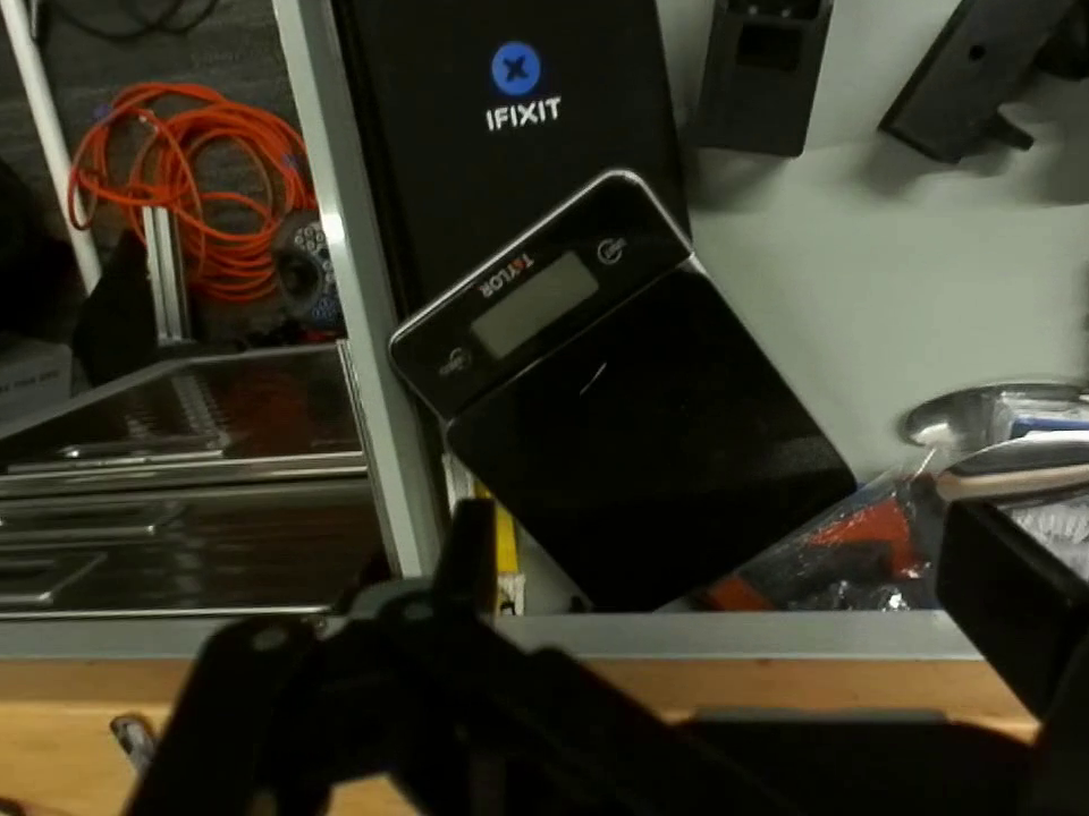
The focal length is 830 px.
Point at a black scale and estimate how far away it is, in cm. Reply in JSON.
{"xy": [653, 418], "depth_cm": 38.8}
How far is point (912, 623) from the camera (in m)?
0.343
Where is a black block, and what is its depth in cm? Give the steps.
Location: (759, 86)
Endpoints: (706, 62), (816, 84)
Apparent size = sqrt((816 - 706)^2 + (84 - 62)^2) = 112 px
True size: about 4.4 cm
Distance = focal length * true size / apparent size = 830 * 4.4 / 112 = 32.6 cm
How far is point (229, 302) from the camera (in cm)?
134.6
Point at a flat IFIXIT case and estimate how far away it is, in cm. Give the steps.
Location: (516, 149)
Endpoints: (366, 158), (669, 95)
Apparent size = sqrt((669 - 366)^2 + (158 - 95)^2) = 309 px
True size: about 14.0 cm
Distance = focal length * true size / apparent size = 830 * 14.0 / 309 = 37.6 cm
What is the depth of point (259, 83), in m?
1.263
